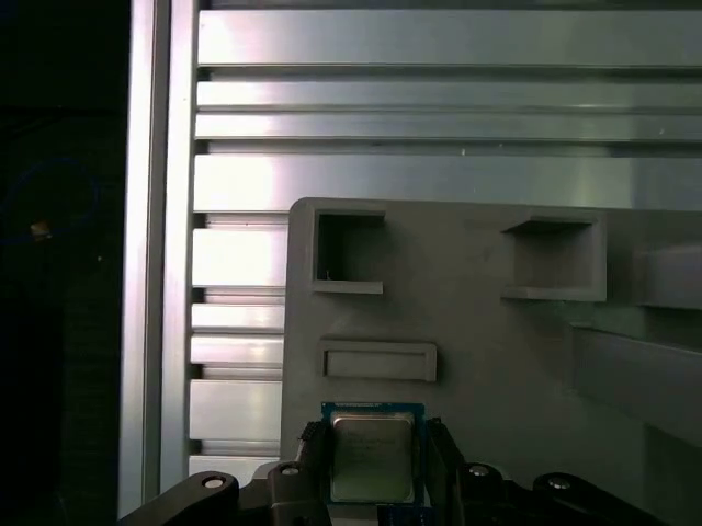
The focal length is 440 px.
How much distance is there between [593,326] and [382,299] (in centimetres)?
10.8

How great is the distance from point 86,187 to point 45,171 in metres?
0.12

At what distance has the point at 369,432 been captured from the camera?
0.15 m

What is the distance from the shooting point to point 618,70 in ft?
0.75

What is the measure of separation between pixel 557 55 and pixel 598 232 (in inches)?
4.34

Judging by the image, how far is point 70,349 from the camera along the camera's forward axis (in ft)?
3.57

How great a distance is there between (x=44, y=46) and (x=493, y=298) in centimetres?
137.3

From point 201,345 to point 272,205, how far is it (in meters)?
0.08

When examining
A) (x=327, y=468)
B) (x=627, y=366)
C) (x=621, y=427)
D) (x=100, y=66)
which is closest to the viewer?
(x=327, y=468)

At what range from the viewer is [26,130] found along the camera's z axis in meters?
1.11

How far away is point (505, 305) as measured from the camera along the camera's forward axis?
219mm

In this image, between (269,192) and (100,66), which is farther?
(100,66)

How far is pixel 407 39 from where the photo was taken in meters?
0.23

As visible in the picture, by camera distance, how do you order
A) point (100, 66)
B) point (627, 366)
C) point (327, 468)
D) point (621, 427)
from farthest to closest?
point (100, 66), point (621, 427), point (627, 366), point (327, 468)

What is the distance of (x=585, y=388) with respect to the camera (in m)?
0.20

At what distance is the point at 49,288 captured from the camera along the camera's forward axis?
1096mm

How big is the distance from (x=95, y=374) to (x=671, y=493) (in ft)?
3.93

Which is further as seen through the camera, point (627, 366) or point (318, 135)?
point (318, 135)

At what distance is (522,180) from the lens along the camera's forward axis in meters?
0.23

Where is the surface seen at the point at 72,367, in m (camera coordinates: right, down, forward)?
(-0.705, 0.252, 1.086)

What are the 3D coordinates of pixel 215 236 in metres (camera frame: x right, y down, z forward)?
(-0.072, -0.017, 0.230)

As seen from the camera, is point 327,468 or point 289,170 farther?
point 289,170

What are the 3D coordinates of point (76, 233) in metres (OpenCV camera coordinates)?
(-0.707, -0.088, 1.103)
